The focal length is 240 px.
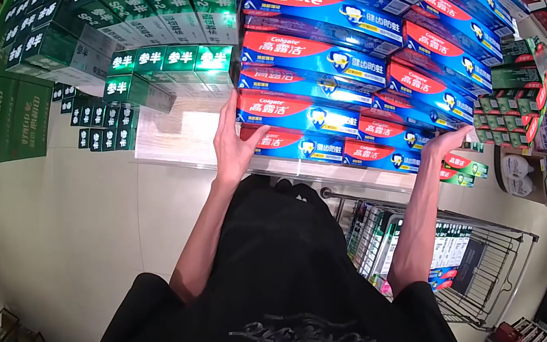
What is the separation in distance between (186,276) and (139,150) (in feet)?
1.150

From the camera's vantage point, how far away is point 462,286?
0.844 m

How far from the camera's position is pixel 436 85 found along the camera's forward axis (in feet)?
1.233

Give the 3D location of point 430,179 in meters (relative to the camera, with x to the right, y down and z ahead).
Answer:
(0.310, 0.011, 0.412)

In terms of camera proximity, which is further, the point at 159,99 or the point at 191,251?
the point at 159,99

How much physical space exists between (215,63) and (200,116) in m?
0.254

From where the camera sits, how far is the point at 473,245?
861 millimetres

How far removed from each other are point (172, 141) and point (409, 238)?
0.559 metres

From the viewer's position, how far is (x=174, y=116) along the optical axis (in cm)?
55.2

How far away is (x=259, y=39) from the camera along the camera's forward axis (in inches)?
13.29

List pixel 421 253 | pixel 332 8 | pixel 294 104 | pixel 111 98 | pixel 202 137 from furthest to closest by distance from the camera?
pixel 202 137 > pixel 294 104 > pixel 421 253 > pixel 111 98 > pixel 332 8

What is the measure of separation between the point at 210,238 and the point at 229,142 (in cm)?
16.4

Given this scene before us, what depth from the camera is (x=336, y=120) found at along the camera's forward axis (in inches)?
18.01

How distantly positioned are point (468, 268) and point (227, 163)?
4.002ft

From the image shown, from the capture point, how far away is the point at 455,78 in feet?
1.168

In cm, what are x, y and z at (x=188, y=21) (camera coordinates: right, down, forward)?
(-12.3, -21.1, 27.9)

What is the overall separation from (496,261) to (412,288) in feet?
3.107

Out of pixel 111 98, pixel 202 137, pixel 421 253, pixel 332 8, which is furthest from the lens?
pixel 202 137

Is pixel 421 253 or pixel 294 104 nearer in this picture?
pixel 421 253

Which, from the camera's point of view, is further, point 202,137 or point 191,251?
point 202,137

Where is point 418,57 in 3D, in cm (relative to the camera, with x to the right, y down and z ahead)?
(26.6, -22.5, 36.7)

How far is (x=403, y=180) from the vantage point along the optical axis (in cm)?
62.8

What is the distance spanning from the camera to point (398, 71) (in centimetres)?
36.7
